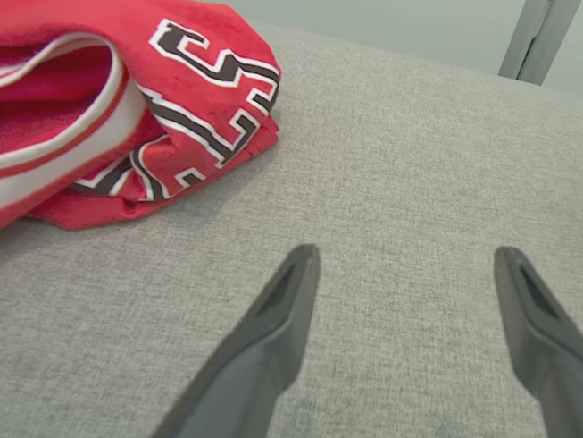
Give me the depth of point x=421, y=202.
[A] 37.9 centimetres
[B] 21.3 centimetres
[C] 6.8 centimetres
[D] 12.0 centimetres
B
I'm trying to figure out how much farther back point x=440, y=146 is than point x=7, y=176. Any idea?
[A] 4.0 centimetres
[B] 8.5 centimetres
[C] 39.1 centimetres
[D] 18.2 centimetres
B
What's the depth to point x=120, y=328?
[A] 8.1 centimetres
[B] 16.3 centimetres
B
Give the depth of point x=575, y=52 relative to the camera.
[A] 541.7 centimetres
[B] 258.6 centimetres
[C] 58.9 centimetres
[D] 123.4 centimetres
C
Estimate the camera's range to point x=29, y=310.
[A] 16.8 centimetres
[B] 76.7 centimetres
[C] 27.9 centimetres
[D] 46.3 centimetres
A
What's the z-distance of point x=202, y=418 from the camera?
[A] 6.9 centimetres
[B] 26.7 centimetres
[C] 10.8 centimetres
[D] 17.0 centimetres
A
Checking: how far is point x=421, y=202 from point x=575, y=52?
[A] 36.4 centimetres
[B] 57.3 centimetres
B
